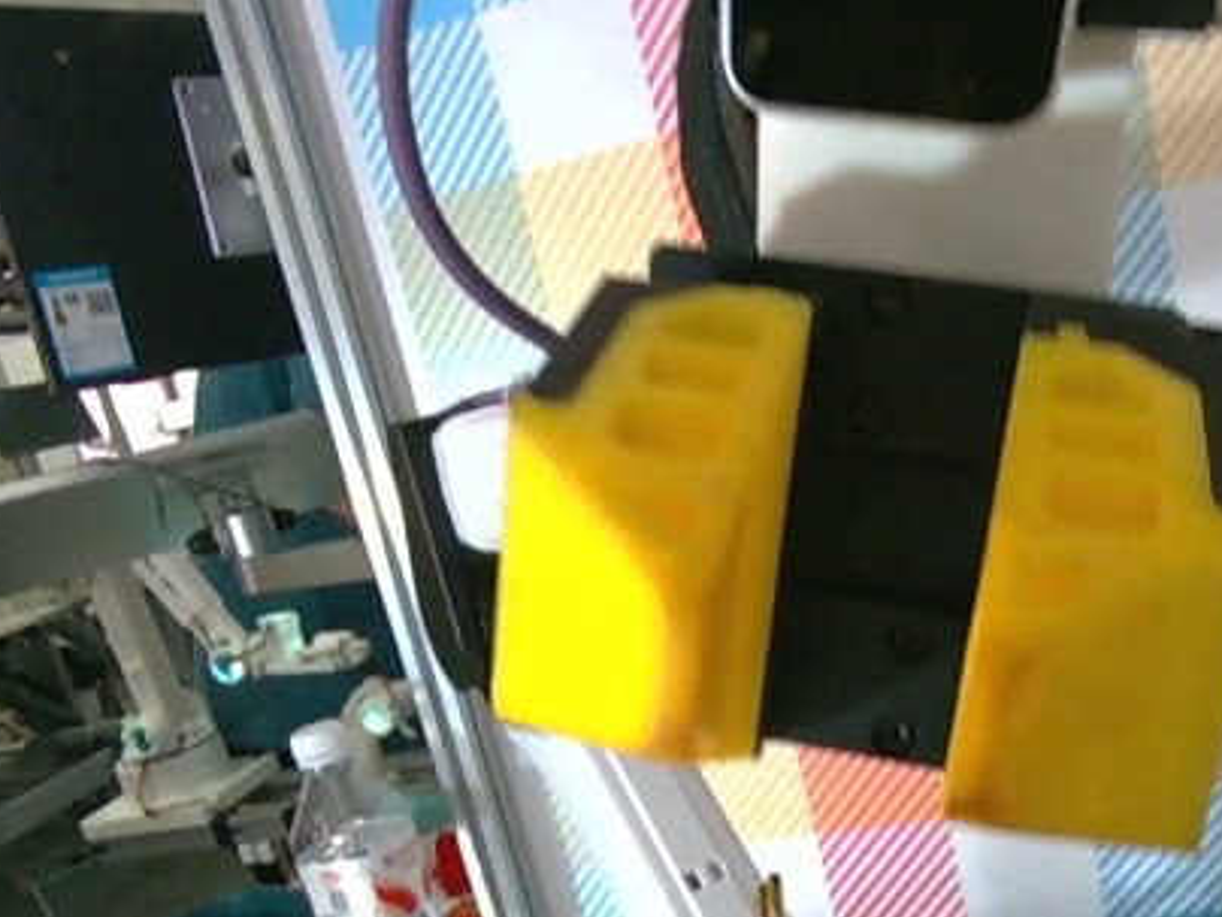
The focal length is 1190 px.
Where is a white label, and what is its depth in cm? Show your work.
Pixel: (80, 295)
Edge pixels: (70, 271), (97, 373)
Apparent size = sqrt((97 - 70)^2 + (373 - 271)^2) = 106 px
True size ≈ 6.5 cm
Distance = focal length * true size / apparent size = 1190 * 6.5 / 106 = 73.0 cm
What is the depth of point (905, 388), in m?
0.160
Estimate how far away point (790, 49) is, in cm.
15.4
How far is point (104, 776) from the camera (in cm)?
376.2
